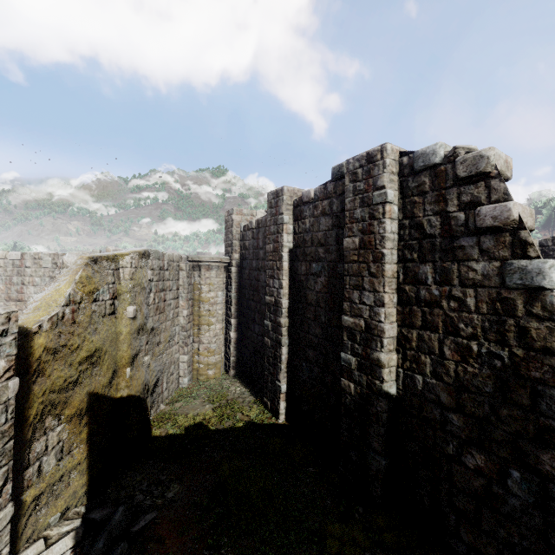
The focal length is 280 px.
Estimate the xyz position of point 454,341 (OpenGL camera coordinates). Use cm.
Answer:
(337, -121, -527)

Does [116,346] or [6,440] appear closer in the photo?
[6,440]

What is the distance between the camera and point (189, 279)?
1341 cm

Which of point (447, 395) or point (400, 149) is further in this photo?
point (400, 149)

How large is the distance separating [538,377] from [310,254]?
6.08 m

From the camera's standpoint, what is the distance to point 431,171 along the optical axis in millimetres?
5672

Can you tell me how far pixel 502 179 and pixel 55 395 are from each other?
935 centimetres

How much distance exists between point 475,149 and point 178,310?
1195 cm

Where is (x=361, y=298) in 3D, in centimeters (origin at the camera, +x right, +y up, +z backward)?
(203, -51, -672)

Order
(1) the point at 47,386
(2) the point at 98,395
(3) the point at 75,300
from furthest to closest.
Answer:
1. (2) the point at 98,395
2. (3) the point at 75,300
3. (1) the point at 47,386

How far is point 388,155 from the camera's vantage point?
6.13 m

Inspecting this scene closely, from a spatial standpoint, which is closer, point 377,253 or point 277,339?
point 377,253

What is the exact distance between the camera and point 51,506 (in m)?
5.75

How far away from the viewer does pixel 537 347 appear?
14.0 feet

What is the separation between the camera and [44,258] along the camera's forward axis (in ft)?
43.6

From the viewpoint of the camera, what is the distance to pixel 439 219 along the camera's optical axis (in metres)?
5.53

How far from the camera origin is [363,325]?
664 centimetres

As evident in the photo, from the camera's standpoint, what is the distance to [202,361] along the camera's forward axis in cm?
1379

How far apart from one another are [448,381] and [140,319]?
8.30 m

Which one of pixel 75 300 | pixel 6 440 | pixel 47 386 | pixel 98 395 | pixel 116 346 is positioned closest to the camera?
pixel 6 440

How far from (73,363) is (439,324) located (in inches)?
308

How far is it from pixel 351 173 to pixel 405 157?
50.5 inches

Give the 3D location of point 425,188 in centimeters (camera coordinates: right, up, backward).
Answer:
(308, 185, -578)
